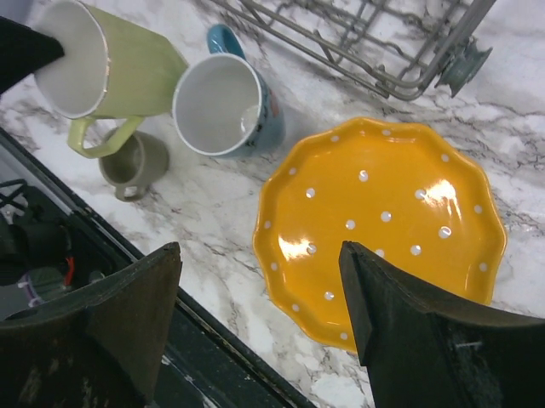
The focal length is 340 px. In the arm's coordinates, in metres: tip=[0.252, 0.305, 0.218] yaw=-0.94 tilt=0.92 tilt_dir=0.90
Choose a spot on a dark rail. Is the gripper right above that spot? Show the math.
Dark rail: pixel (221, 341)
Spot straight below the gripper: (330, 228)
Error right in the image: about -0.142 m
Error up in the image: about -0.137 m
Image right, in the arm's axes = (cos(yaw), sin(yaw)) = (cos(-0.94), sin(-0.94)) = (0.590, -0.808)
Image up, in the arm's axes = (-sin(yaw), cos(yaw)) = (0.808, 0.590)
Move = error right * image right + error up * image up = -0.142 * (0.590, -0.808) + (-0.137) * (0.808, 0.590) = (-0.194, 0.034) m
Goal = tip + move = (0.252, 0.305) + (-0.194, 0.034) = (0.058, 0.339) m
Length of the move = sqrt((-0.194)^2 + 0.034^2) = 0.197 m
Lined up (within 0.02 m)? 0.197 >= 0.02, so no
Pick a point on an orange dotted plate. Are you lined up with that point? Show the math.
Orange dotted plate: pixel (383, 220)
Spot straight below the gripper: (330, 228)
Error right in the image: about 0.045 m
Error up in the image: about 0.008 m
Image right, in the arm's axes = (cos(yaw), sin(yaw)) = (cos(-0.94), sin(-0.94)) = (0.590, -0.808)
Image up, in the arm's axes = (-sin(yaw), cos(yaw)) = (0.808, 0.590)
Move = error right * image right + error up * image up = 0.045 * (0.590, -0.808) + 0.008 * (0.808, 0.590) = (0.033, -0.032) m
Goal = tip + move = (0.252, 0.305) + (0.033, -0.032) = (0.285, 0.273) m
Length of the move = sqrt(0.033^2 + (-0.032)^2) = 0.046 m
Lined up (within 0.02 m)? 0.046 >= 0.02, so no
